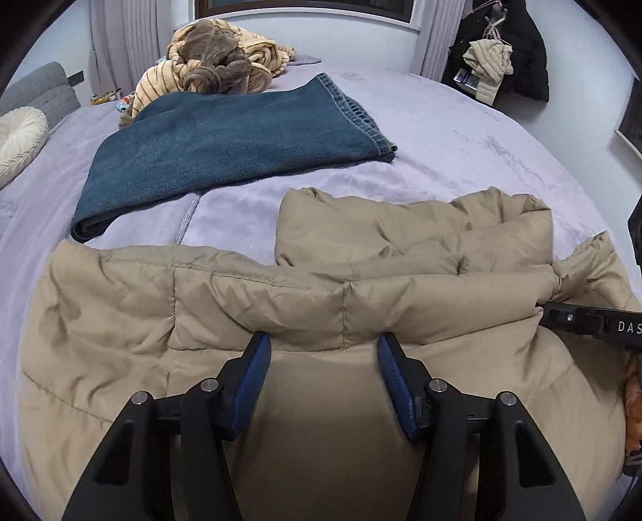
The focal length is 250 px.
(1) Give the pixel coordinates of a lavender bed.
Solution: x=462, y=160
(2) Distance of the point at x=407, y=288 from the lens? Report lengths in centimeters.
Solution: 11.2 cm.
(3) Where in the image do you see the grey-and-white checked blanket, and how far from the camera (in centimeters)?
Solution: Not in frame.
